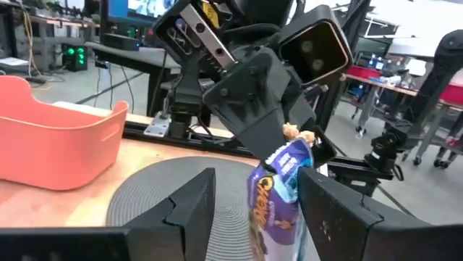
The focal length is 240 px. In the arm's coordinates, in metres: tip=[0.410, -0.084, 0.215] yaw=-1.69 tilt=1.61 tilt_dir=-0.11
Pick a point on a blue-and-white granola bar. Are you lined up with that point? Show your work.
Blue-and-white granola bar: at (277, 195)
Going straight down, the gripper lands: below the image
Gap right in the image ≈ 0.014 m
Gap up in the image ≈ 0.002 m
Image right, in the arm's axes = (cos(yaw), sin(yaw)) = (cos(-1.69), sin(-1.69)) = (-0.119, -0.993)
Image up, in the arm's axes = (-sin(yaw), cos(yaw)) = (0.993, -0.119)
Move = gap right * image right + gap up * image up = 0.014 * (-0.119, -0.993) + 0.002 * (0.993, -0.119) = (0.000, -0.014) m
Goal = tip + move = (0.410, -0.084) + (0.000, -0.014) = (0.410, -0.098) m
Distance to move = sqrt(0.000^2 + (-0.014)^2) = 0.014 m
Lined up (within 0.02 m)? 0.014 < 0.02, so yes
